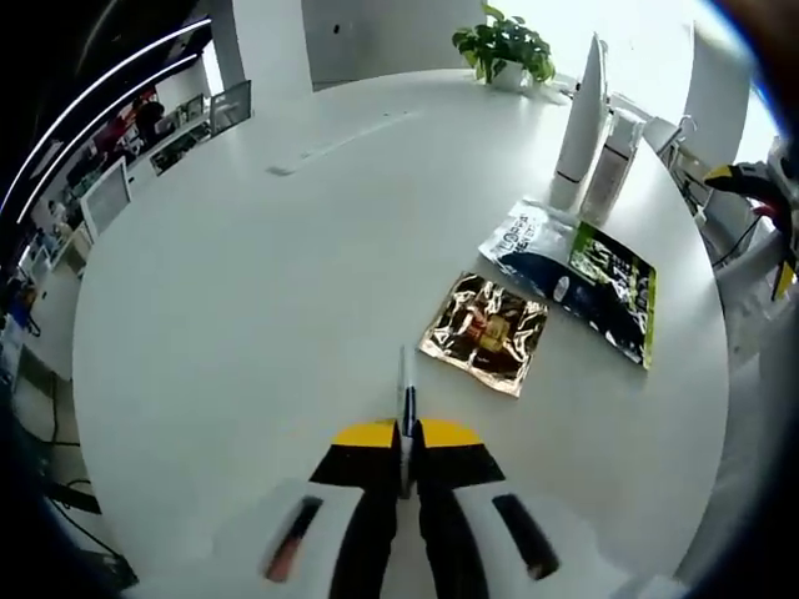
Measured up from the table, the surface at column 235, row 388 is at 0 cm.
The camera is 13 cm above the table.
